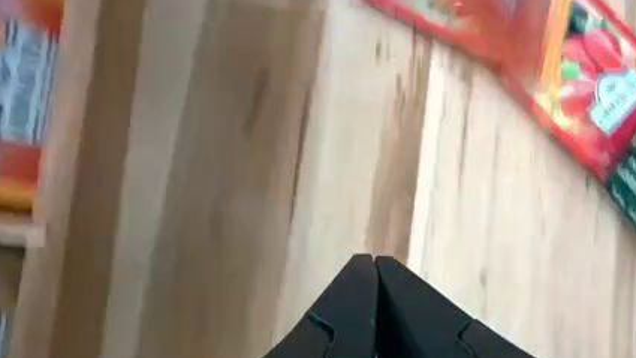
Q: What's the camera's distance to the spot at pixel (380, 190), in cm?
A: 17.6
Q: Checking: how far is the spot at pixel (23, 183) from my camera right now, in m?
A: 0.121
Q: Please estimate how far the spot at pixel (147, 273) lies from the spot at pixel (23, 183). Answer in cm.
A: 5.1
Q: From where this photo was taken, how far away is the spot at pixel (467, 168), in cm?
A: 18.4
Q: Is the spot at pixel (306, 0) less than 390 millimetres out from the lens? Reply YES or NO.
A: YES.
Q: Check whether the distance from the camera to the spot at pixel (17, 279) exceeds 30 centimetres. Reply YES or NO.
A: NO.
